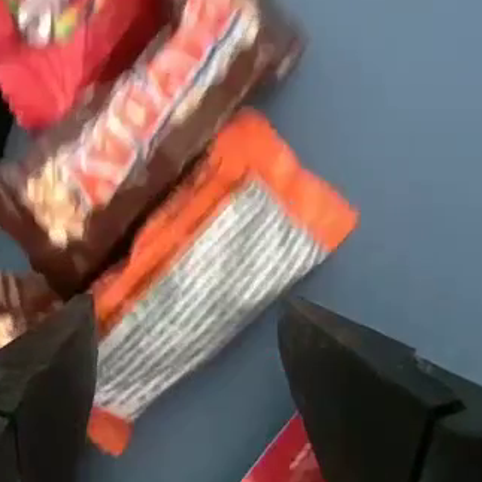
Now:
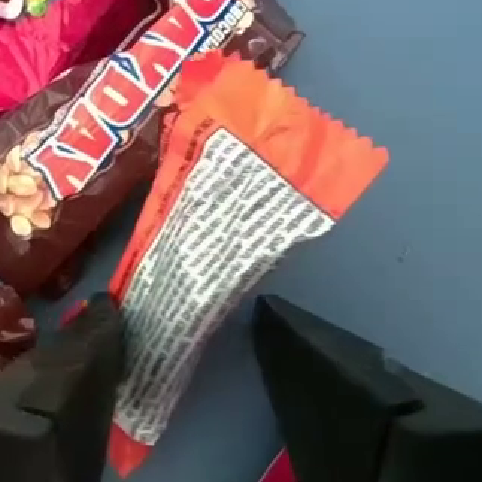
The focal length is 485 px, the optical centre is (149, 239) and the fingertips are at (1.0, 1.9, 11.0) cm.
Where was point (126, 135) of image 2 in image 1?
[146, 148]
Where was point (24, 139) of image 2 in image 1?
[57, 156]
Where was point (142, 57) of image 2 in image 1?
[159, 74]
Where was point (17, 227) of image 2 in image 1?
[53, 235]
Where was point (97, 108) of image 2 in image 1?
[120, 124]
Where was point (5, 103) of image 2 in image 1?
[36, 118]
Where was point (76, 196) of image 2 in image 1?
[106, 206]
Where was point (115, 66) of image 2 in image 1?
[135, 83]
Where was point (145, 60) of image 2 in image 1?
[161, 78]
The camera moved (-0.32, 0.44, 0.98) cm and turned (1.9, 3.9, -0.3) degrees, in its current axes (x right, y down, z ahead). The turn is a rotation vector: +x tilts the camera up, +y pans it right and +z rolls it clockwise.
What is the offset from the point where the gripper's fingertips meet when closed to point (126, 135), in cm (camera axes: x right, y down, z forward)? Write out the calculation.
In image 1: (146, 148)
Lens distortion: small
Corrected for the turn = (146, 148) rotated by (-1.9, -3.9, 0.3) degrees = (113, 164)
Shift in y = 164 − 135 = 29 px
Pixels from centre = 164 − 239 = -75 px
Depth = (focal length × move down − pixels from centre × move ahead) / shift = (485 × 0.44 − (-75) × 0.98) / 29 = (213.4 − (-73.5)) / 29 = 286.9 / 29 = 9.9 cm
Right of the camera = (x − centre x) × depth / focal length = (126 − 149) × 9.9 / 485 = -0.5 cm
Down from the camera = (y − centre y) × depth / focal length = (135 − 239) × 9.9 / 485 = -2.1 cm
From the fingertips = (right, down, depth) − fingertips = (-0.5, -2.1, 9.9) − (1.0, 1.9, 11.0) = (-1.5, -4.0, -1.1) cm
Between the fingers? no
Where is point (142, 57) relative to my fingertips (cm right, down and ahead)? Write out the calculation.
In image 1: (159, 74)
Lens distortion: small
Corrected for the turn = (159, 74) rotated by (-1.9, -3.9, 0.3) degrees = (127, 92)
Shift in y = 92 − 57 = 35 px
Pixels from centre = 92 − 239 = -147 px
Depth = (focal length × move down − pixels from centre × move ahead) / shift = (485 × 0.44 − (-147) × 0.98) / 35 = (213.4 − (-144.06)) / 35 = 357.46 / 35 = 10.2 cm
Right of the camera = (x − centre x) × depth / focal length = (142 − 149) × 10.2 / 485 = -0.1 cm
Down from the camera = (y − centre y) × depth / focal length = (57 − 239) × 10.2 / 485 = -3.8 cm
From the fingertips = (right, down, depth) − fingertips = (-0.1, -3.8, 10.2) − (1.0, 1.9, 11.0) = (-1.1, -5.7, -0.8) cm
Between the fingers? no
